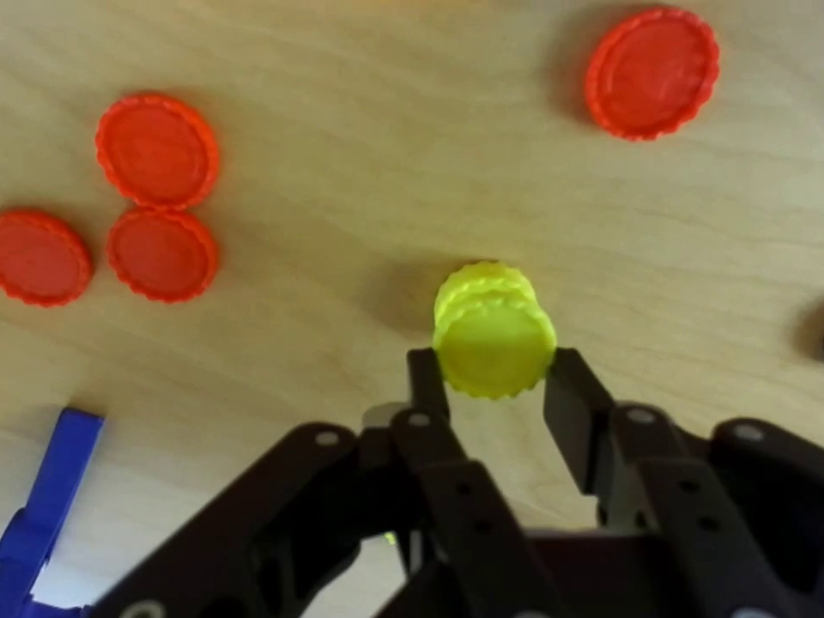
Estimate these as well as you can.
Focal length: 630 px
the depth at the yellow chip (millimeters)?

~159 mm

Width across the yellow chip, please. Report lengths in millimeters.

~29 mm

